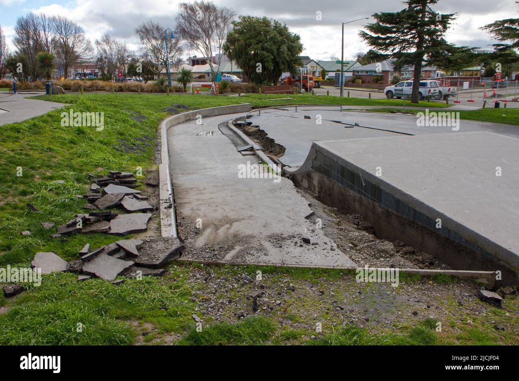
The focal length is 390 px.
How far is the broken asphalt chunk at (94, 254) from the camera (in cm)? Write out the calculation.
Opposite edges: (81, 260), (104, 248)
Real span: about 32.9 cm
Span in the image = sqrt((104 - 81)^2 + (260 - 248)^2) = 26 px
Depth = focal length * real span / span in the image = 390 * 32.9 / 26 = 493.5 cm
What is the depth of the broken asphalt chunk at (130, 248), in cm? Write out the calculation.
Opposite edges: (115, 242), (141, 245)
Real span: about 35.2 cm
Span in the image = sqrt((141 - 115)^2 + (245 - 242)^2) = 26 px
Depth = focal length * real span / span in the image = 390 * 35.2 / 26 = 528.0 cm
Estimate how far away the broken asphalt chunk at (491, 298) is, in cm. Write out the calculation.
Opposite edges: (478, 293), (502, 300)
Real span: about 26.7 cm
Span in the image = sqrt((502 - 478)^2 + (300 - 293)^2) = 25 px
Depth = focal length * real span / span in the image = 390 * 26.7 / 25 = 416.5 cm
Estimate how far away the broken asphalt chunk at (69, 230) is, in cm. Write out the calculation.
Opposite edges: (56, 229), (81, 230)
Real span: about 36.1 cm
Span in the image = sqrt((81 - 56)^2 + (230 - 229)^2) = 25 px
Depth = focal length * real span / span in the image = 390 * 36.1 / 25 = 563.2 cm
